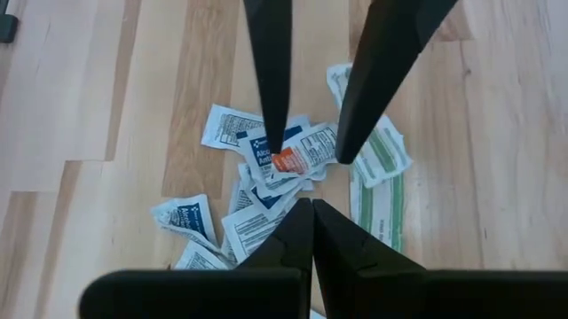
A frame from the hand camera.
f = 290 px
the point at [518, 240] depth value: 16.8 centimetres.
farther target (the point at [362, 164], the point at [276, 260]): The point at [362, 164].
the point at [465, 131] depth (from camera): 18.5 centimetres.
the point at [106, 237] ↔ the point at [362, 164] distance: 19.0 centimetres.
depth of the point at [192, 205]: 20.0 centimetres.
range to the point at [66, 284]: 20.7 centimetres.
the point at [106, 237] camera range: 21.0 centimetres.
